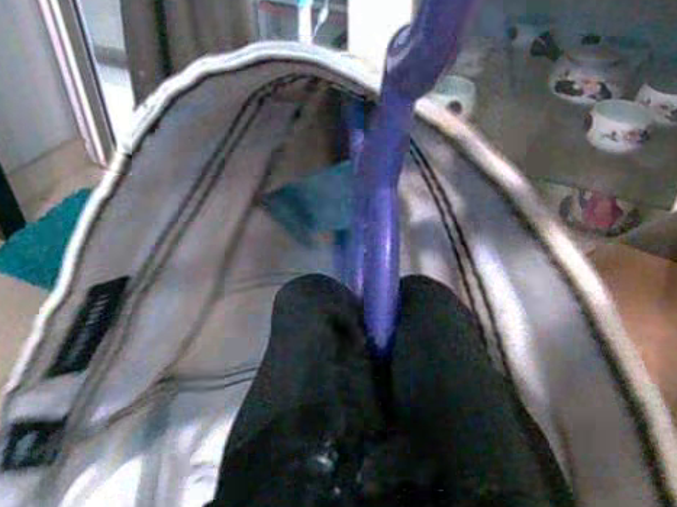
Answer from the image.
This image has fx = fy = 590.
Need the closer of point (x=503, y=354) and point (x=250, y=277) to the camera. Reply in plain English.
Between point (x=503, y=354) and point (x=250, y=277), the one that comes first in depth is point (x=503, y=354).
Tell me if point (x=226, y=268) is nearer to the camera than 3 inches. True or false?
false
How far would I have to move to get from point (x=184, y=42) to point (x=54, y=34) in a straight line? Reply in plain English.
Measured in 3D, the distance from point (x=184, y=42) to point (x=54, y=34) is 27.2 inches.
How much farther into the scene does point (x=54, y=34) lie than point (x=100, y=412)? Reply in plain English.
The depth of point (x=54, y=34) minus the depth of point (x=100, y=412) comes out to 48.6 inches.
